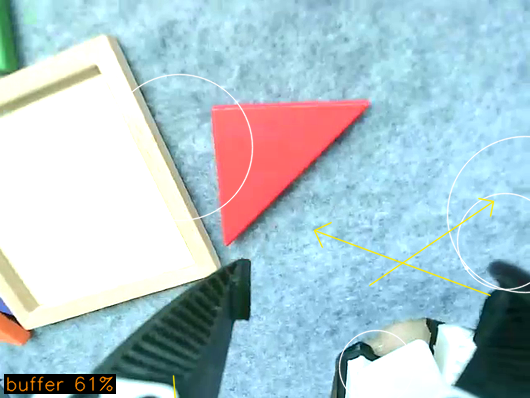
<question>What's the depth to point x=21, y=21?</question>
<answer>Point x=21, y=21 sits 16.7 cm from the camera.</answer>
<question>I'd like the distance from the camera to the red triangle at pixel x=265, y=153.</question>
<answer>The red triangle at pixel x=265, y=153 is at a depth of 16.8 cm.</answer>
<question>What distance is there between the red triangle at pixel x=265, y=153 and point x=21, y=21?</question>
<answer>The real-world distance between the red triangle at pixel x=265, y=153 and point x=21, y=21 is approximately 12.1 cm.</answer>
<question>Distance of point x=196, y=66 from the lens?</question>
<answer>Measured from the camera, point x=196, y=66 is 16.5 cm away.</answer>
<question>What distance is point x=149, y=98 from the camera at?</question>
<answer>Point x=149, y=98 is at a depth of 17.3 cm.</answer>
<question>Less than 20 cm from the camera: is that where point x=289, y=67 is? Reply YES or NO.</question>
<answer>YES</answer>
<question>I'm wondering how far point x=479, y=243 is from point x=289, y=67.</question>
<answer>Going straight from point x=289, y=67 to point x=479, y=243 covers 12.4 cm.</answer>
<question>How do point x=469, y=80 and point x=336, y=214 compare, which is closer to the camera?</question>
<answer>Comparing how far point x=469, y=80 and point x=336, y=214 are from the camera, the nearer is point x=469, y=80.</answer>
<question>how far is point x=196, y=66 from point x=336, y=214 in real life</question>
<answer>Going straight from point x=336, y=214 to point x=196, y=66 covers 9.3 cm.</answer>
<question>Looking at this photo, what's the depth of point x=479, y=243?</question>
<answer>The distance from the camera to point x=479, y=243 is 18.2 cm.</answer>
